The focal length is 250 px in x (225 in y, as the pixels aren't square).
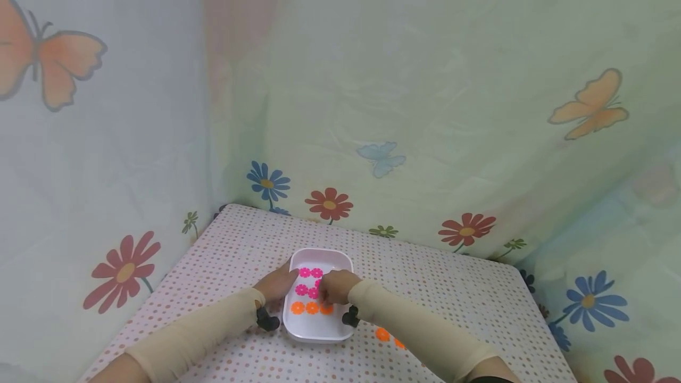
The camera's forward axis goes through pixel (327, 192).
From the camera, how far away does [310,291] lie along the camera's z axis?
66.0cm

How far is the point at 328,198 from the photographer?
0.786m

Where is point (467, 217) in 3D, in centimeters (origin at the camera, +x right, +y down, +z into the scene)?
(41.1, 8.1, 74.2)

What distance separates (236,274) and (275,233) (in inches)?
7.22

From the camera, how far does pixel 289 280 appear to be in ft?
1.943

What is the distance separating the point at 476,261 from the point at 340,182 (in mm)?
544

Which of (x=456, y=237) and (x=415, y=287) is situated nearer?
(x=415, y=287)

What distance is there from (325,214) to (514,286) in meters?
0.630

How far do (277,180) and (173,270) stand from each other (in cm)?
38.0

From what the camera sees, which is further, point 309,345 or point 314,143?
point 314,143

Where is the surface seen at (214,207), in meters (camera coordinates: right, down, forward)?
(-0.377, 0.057, 0.845)

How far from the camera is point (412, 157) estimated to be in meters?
0.637

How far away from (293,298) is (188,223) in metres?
0.362

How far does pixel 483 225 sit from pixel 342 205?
0.421 meters

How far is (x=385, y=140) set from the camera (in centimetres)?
61.7

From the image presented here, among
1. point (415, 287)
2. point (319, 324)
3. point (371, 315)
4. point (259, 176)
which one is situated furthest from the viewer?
point (259, 176)

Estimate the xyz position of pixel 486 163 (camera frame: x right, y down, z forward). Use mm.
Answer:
(391, -78, 618)

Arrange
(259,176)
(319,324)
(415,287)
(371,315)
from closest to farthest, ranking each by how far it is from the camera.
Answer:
(371,315)
(319,324)
(415,287)
(259,176)

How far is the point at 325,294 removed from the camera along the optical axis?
1.959ft

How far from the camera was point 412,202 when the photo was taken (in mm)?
741

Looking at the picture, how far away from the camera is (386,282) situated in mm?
716

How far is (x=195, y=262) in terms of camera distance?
686 mm
